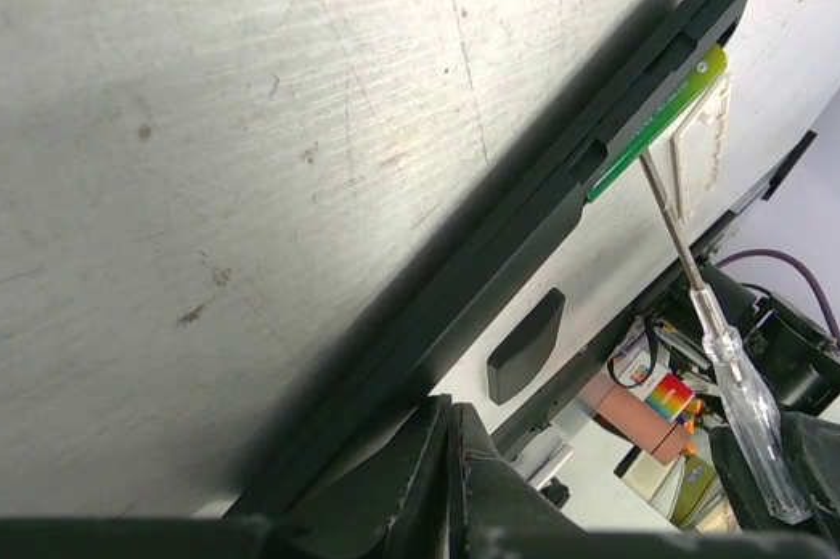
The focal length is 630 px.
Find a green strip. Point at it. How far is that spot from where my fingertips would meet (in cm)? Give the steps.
Where the fingertips would meet: pixel (447, 412), depth ≈ 14.9 cm
Green strip: pixel (709, 68), depth ≈ 13.0 cm
Forward = object depth - fingertip depth = 13.0 - 14.9 = -1.9 cm
Right of the fingertips ≈ 5.5 cm
Down from the fingertips ≈ -7.3 cm
Total distance = sqrt(forward^2 + right^2 + down^2) = sqrt((-1.9)^2 + 5.5^2 + (-7.3)^2) = 9.3 cm
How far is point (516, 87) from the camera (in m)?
0.109
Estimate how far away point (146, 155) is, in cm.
6.0
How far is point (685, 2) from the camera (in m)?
0.120
